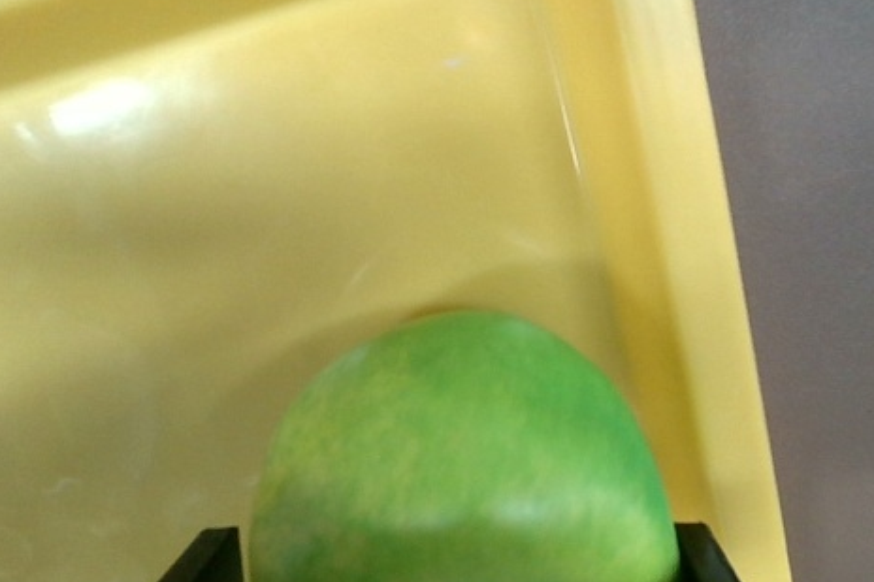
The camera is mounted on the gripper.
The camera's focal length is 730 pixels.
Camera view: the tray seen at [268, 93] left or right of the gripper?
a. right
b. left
b. left
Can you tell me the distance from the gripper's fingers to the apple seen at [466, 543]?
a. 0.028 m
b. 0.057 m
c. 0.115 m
b. 0.057 m
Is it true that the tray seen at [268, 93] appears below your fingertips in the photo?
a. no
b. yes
a. no
